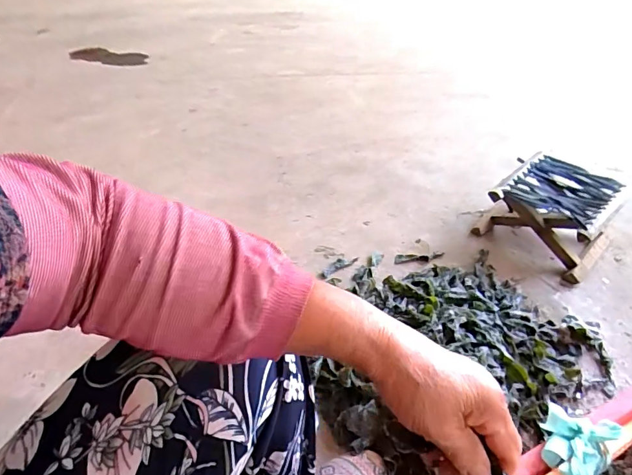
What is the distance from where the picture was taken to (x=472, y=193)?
114.9cm

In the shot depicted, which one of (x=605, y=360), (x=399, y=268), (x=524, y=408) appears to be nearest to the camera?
(x=524, y=408)

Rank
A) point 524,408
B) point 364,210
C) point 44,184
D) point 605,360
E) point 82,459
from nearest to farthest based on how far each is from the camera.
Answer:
point 44,184
point 82,459
point 524,408
point 605,360
point 364,210

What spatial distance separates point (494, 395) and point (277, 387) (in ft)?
0.53

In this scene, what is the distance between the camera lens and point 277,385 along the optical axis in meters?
0.32

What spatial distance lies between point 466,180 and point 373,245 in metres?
0.40

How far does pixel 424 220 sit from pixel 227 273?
89.4 cm

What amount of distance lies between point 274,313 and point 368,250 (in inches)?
29.64

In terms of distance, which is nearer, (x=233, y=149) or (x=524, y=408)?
(x=524, y=408)

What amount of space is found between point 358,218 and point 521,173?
1.309ft

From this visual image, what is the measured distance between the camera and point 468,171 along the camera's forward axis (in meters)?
1.23

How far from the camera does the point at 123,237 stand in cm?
23.8

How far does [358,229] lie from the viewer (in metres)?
1.05

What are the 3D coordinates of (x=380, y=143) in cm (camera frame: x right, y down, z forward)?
(21.1, -30.4, 138.1)

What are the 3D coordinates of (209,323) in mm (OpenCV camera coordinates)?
(-61, 50, 241)

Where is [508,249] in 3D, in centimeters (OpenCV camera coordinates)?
(45.9, 2.9, 99.7)

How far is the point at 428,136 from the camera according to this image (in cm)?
139.9

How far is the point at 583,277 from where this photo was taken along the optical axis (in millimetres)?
908

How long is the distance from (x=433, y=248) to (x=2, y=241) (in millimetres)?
913

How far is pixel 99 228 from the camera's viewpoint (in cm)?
23.6

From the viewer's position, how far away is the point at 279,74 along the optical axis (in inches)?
67.83

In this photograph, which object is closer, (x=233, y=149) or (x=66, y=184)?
(x=66, y=184)

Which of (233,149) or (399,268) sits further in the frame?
(233,149)
